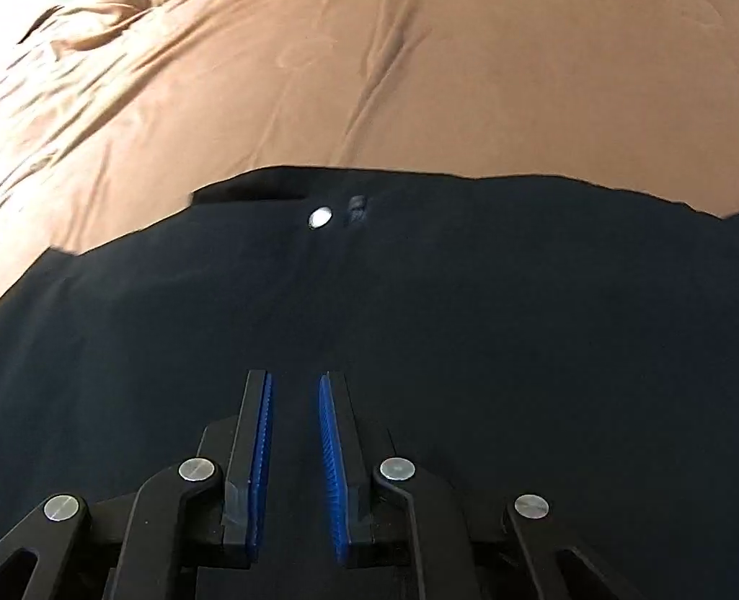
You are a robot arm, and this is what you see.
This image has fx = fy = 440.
Along the optical axis, what's the offset from pixel (494, 325) to pixel (7, 40), in inches?
The gap is 18.7 inches.
Along the optical axis, what's the offset from pixel (481, 532) to pixel (481, 278), in inches?
The gap is 3.3 inches.
Pixel (73, 114) is how far from the camera, in inches?
It's roughly 17.9 inches from the lens.
Tell me how far it is between pixel (7, 40) and pixel (481, 278). [inches]
I get 42.7 inches.
3 inches: is pixel (491, 345) farther than that from the camera?
Yes
Need depth of pixel (410, 373) from the camera. [inches]
5.7 inches.
